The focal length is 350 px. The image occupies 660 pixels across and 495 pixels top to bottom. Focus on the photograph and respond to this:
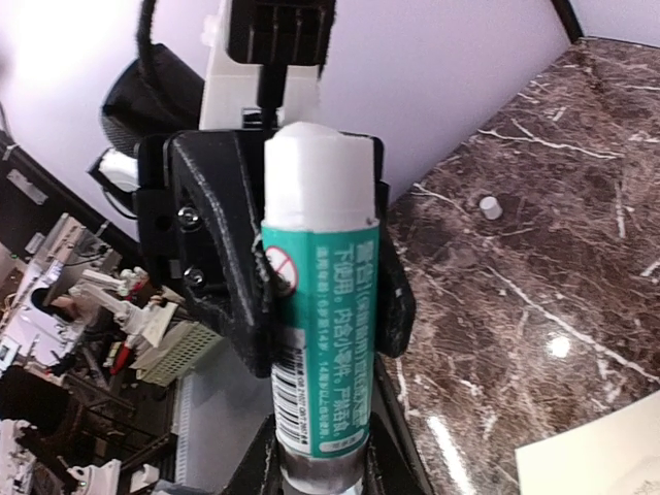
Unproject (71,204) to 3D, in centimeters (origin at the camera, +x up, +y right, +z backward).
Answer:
(8.3, -47.7, -55.9)

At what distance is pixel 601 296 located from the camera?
0.912ft

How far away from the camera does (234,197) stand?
8.1 cm

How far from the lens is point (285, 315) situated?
0.211 ft

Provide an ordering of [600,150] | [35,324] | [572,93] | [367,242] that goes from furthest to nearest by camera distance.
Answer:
[35,324] > [572,93] > [600,150] > [367,242]

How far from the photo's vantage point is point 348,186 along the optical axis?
61 mm

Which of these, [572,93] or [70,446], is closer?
[572,93]

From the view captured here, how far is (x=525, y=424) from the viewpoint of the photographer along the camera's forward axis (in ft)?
0.871

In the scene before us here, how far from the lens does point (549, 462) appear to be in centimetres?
22.4

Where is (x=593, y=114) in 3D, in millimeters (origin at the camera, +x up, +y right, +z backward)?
(203, 416, -401)

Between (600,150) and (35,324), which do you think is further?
(35,324)

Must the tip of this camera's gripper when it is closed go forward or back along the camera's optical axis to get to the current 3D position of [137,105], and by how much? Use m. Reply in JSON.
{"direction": "forward", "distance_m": 0.071}

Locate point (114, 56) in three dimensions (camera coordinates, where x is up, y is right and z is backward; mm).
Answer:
(318, -341, -459)

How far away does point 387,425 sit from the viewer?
37.1cm

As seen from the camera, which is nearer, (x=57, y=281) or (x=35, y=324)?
(x=57, y=281)

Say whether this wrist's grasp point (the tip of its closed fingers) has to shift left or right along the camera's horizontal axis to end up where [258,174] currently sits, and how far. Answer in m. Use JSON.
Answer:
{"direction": "left", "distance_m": 0.022}

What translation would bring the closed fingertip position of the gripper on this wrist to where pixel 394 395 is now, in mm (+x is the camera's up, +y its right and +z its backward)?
(-124, 88, -298)

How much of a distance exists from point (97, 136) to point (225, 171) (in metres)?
0.599

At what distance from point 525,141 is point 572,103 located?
0.117m

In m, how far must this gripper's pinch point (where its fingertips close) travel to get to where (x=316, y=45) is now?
0.121

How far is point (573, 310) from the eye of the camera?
29.4cm

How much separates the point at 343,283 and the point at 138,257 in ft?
2.254

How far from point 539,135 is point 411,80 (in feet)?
0.797

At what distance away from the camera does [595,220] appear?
1.071 feet

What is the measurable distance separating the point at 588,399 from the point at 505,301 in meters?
0.153

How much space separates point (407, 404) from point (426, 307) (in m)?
0.130

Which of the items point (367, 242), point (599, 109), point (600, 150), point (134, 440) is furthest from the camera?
point (134, 440)
